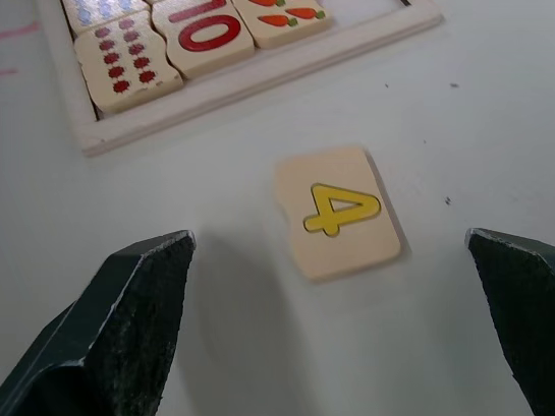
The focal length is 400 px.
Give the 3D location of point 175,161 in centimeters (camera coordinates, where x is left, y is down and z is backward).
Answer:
(3.1, -1.4, -12.2)

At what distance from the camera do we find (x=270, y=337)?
9.6 centimetres

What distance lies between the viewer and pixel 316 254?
10.4 cm

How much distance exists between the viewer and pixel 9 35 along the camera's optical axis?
154 millimetres

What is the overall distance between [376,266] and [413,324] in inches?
0.66

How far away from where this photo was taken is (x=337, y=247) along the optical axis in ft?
0.344

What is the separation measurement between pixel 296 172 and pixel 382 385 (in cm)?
6.1

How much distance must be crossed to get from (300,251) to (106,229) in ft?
0.180

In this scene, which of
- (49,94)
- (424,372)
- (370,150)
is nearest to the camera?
(424,372)

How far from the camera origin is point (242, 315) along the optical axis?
9.9 centimetres

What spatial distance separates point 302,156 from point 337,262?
3.5 cm

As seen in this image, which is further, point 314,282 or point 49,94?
point 49,94

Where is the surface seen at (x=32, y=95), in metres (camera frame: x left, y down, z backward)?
(0.084, -0.038, -0.139)

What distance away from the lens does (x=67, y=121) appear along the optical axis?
0.132 meters

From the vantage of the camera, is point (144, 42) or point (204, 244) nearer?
point (204, 244)

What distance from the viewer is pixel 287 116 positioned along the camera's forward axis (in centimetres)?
12.6

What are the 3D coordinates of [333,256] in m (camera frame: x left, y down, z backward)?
(-0.015, 0.013, -0.104)

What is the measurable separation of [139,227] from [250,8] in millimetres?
87

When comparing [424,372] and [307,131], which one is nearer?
[424,372]

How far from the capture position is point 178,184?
118 millimetres

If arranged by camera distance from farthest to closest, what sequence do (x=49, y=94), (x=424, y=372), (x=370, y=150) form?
(x=49, y=94)
(x=370, y=150)
(x=424, y=372)

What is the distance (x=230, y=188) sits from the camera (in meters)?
0.116
